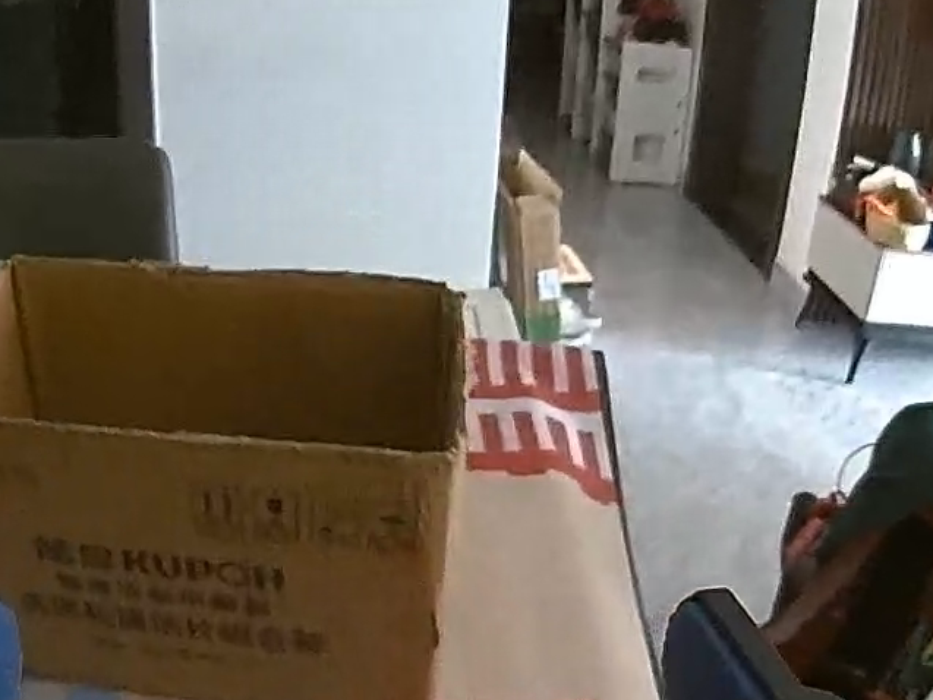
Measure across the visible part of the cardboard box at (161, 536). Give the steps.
True size ≈ 20.2 cm
Edges: (147, 690), (187, 270)
Apparent size = sqrt((187 - 147)^2 + (690 - 270)^2) = 422 px
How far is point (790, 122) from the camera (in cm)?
262.2
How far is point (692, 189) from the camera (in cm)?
346.7
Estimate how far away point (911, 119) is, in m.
2.150
